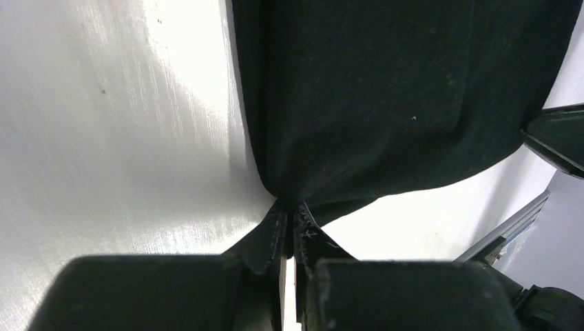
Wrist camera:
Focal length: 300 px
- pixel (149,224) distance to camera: 4.6 inches
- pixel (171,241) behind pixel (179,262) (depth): 3.7 inches
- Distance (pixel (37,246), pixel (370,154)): 5.8 inches
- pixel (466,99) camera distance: 7.8 inches
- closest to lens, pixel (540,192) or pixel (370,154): Pixel (370,154)
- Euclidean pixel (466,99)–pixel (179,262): 8.6 inches
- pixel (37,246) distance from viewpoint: 3.8 inches
